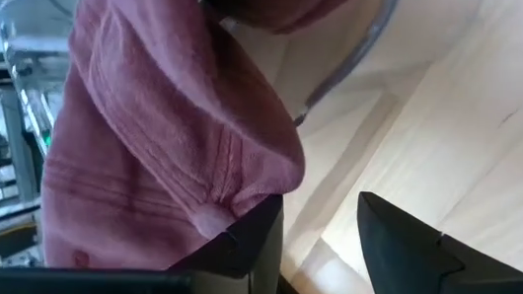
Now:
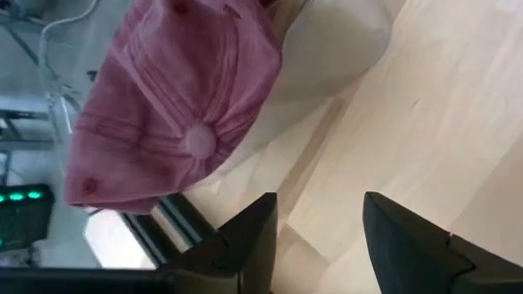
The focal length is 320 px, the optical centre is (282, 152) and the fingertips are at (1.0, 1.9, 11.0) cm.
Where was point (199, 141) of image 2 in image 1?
[213, 226]
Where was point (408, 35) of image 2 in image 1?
[507, 4]
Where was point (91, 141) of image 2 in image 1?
[68, 206]
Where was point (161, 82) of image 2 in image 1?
[144, 142]
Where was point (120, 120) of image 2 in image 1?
[100, 172]
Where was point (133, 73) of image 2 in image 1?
[105, 114]
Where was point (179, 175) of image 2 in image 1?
[191, 244]
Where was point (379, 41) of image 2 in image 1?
[464, 13]
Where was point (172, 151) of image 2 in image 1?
[176, 213]
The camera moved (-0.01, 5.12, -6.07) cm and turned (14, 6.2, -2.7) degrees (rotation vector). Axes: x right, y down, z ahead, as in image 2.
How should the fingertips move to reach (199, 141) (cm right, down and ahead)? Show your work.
Match in image 1: (213, 226)
Lens distortion: small
With the camera's turn undone = (213, 226) rotated by (-14, -6.2, 2.7) degrees = (161, 315)
Disparity in y = 315 − 141 = 174 px
Pixels from centre = 315 − 152 = 163 px
Depth = (focal length × move down − pixels from centre × move ahead) ÷ disparity = (320 × 5.12 − 163 × (-6.07)) ÷ 174 = (1638.4 − (-989.41)) ÷ 174 = 2627.81 ÷ 174 = 15.1 cm
Right of the camera = (x − centre x) × depth ÷ focal length = (199 − 282) × 15.1 ÷ 320 = -3.9 cm
Down from the camera = (y − centre y) × depth ÷ focal length = (141 − 152) × 15.1 ÷ 320 = -0.5 cm
Offset = (right, down, depth) − fingertips = (-3.9, -0.5, 15.1) − (1.0, 1.9, 11.0) = (-4.9, -2.4, 4.1) cm
Between the fingers? no
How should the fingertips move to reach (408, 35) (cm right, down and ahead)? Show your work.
Match in image 1: (507, 4)
Lens distortion: small
With the camera's turn undone = (507, 4) rotated by (-14, -6.2, 2.7) degrees = (449, 105)
Disparity in y = 105 − 35 = 70 px
Pixels from centre = 105 − 152 = -47 px
Depth = (focal length × move down − pixels from centre × move ahead) ÷ disparity = (320 × 5.12 − (-47) × (-6.07)) ÷ 70 = (1638.4 − 285.29) ÷ 70 = 1353.11 ÷ 70 = 19.3 cm
Right of the camera = (x − centre x) × depth ÷ focal length = (408 − 282) × 19.3 ÷ 320 = 7.6 cm
Down from the camera = (y − centre y) × depth ÷ focal length = (35 − 152) × 19.3 ÷ 320 = -7.1 cm
Offset = (right, down, depth) − fingertips = (7.6, -7.1, 19.3) − (1.0, 1.9, 11.0) = (6.6, -9.0, 8.3) cm
Between the fingers? no
